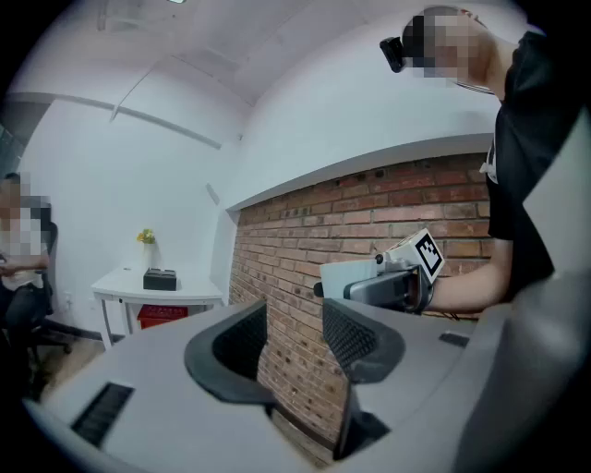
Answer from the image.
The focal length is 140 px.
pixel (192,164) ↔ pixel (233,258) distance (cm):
102
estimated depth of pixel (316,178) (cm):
61
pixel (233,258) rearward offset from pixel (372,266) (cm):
110
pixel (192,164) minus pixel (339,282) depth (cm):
94
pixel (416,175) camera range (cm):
38
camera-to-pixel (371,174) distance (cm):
50
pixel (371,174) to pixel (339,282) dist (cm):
52
